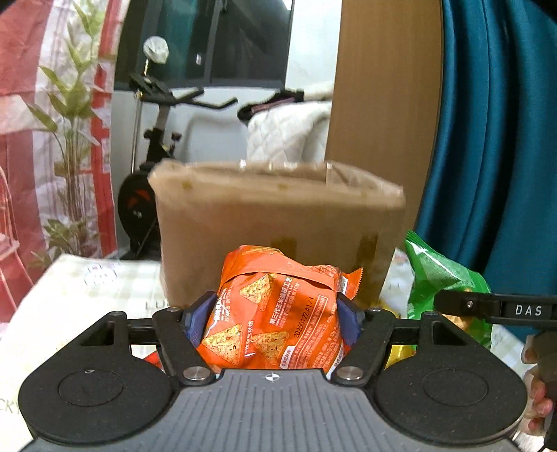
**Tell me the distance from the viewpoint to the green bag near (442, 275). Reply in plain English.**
183 mm.

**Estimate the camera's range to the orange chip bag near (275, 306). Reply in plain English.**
Looks like 126 mm.

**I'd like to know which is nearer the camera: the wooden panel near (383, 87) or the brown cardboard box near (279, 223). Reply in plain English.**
That's the brown cardboard box.

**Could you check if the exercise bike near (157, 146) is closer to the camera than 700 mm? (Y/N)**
N.

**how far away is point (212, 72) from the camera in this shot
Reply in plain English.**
Estimated at 1270 mm.

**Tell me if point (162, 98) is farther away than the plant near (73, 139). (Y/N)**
Y.

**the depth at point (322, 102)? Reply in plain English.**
I'd say 846 mm.

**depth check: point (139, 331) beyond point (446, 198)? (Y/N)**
N.

